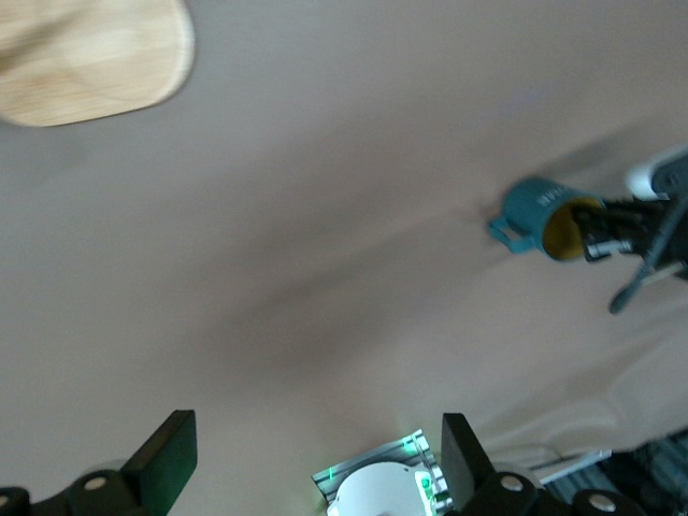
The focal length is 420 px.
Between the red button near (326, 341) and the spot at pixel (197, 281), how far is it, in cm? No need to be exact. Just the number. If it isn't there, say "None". None
Give the depth of the cup relative to the camera. In cm, please. No need to be exact. Just the number. If it isn't there, say "None". 45
Is it the case that the spot at pixel (497, 323) lies farther from the camera than the spot at pixel (357, 229)? yes
